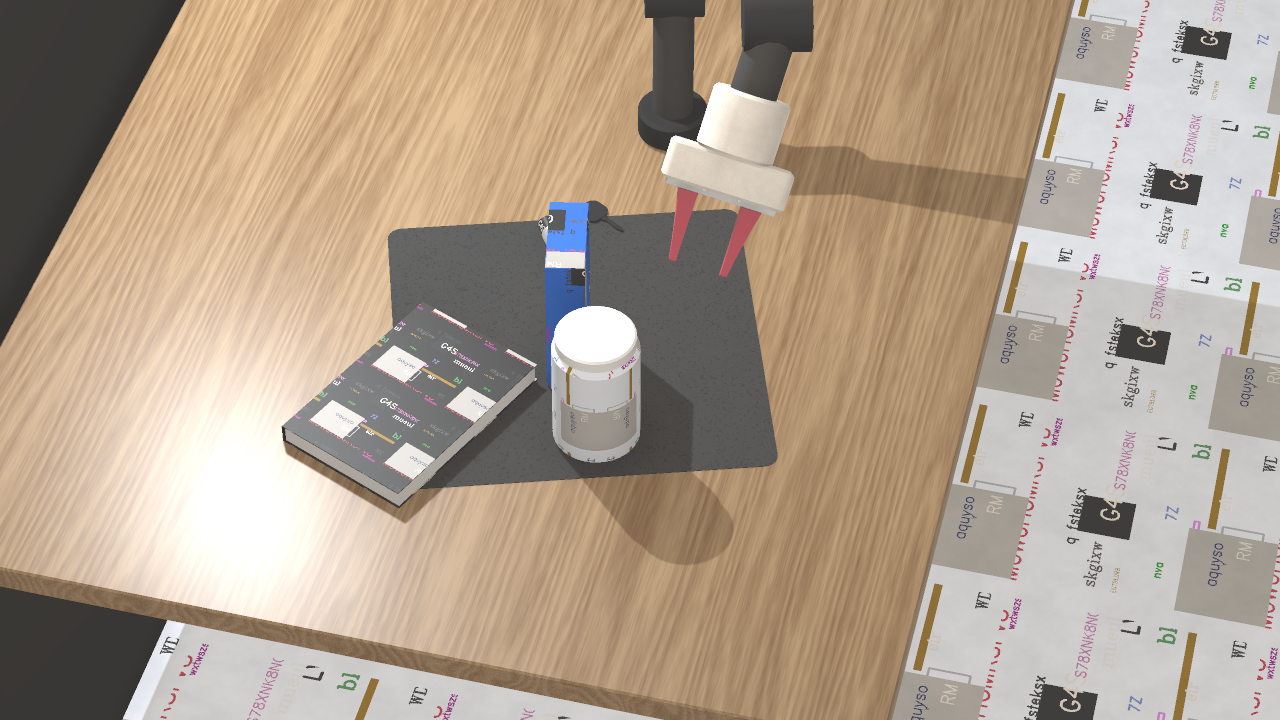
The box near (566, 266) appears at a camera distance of 3.34 m.
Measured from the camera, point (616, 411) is 3.34 m away.
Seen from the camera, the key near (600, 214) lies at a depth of 3.63 m.
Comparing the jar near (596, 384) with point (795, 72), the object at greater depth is point (795, 72).
